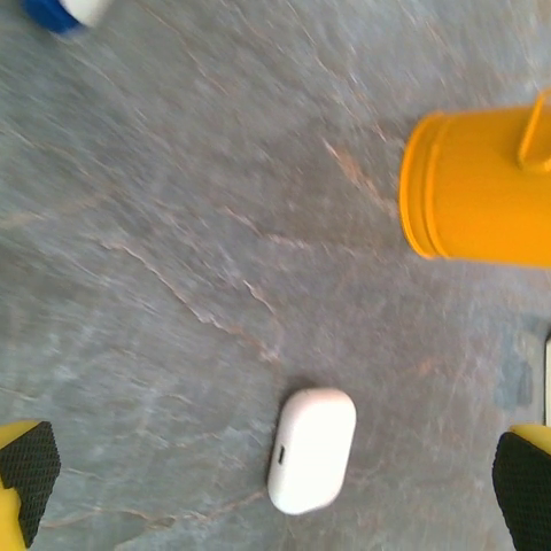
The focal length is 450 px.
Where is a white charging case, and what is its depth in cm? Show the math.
Location: (317, 421)
Edge pixels: (299, 513), (324, 388)
Apparent size = √((324 - 299)² + (513 - 388)²) = 127 px
Real size ≈ 5.9 cm
Distance = focal length · real size / apparent size = 450 · 5.9 / 127 = 20.9 cm
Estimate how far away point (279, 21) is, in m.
0.184
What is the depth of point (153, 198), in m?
0.157
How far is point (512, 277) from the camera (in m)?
0.420
